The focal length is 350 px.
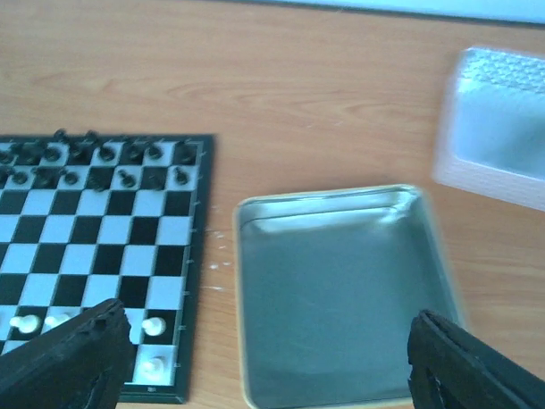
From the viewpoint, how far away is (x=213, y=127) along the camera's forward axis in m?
0.444

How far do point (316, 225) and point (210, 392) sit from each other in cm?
19.1

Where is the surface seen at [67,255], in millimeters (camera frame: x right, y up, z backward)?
(-211, -53, -355)

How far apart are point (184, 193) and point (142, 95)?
0.182 metres

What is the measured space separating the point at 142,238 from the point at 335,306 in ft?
0.681

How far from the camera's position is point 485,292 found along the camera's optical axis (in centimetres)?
34.4

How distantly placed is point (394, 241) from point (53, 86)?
499 mm

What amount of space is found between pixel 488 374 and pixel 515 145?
1.471ft

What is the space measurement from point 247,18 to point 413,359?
555 millimetres

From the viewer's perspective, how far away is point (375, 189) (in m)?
0.361

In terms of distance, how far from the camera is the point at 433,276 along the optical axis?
34.3cm

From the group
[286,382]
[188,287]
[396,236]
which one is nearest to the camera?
[286,382]

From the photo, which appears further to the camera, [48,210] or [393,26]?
[393,26]

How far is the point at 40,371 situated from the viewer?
0.063 metres

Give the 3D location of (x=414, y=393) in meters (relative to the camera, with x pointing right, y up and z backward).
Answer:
(0.037, -0.050, -0.092)

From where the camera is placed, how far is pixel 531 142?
421 millimetres

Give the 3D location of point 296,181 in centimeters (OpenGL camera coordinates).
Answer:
(2.7, 2.6, -40.5)

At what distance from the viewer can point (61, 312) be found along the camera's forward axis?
33.0 centimetres

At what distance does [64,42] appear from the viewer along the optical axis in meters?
0.525

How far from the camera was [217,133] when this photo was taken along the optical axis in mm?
439

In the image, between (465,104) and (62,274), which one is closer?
(62,274)

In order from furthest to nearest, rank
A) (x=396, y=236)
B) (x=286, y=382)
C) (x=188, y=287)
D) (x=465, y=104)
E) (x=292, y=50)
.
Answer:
1. (x=292, y=50)
2. (x=465, y=104)
3. (x=396, y=236)
4. (x=188, y=287)
5. (x=286, y=382)
